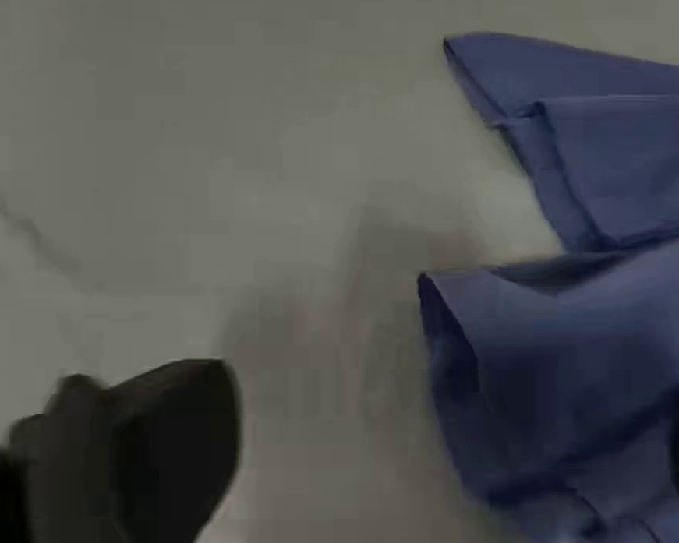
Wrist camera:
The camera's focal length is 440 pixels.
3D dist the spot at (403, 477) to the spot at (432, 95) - 0.166 meters
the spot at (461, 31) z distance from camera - 0.217 meters
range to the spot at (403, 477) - 0.135 meters
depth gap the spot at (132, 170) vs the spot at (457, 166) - 0.035 meters
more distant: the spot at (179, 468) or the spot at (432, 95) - the spot at (432, 95)
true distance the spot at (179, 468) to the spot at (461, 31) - 0.242 meters
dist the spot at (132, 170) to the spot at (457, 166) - 0.161 meters
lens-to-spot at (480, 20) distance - 0.219 meters
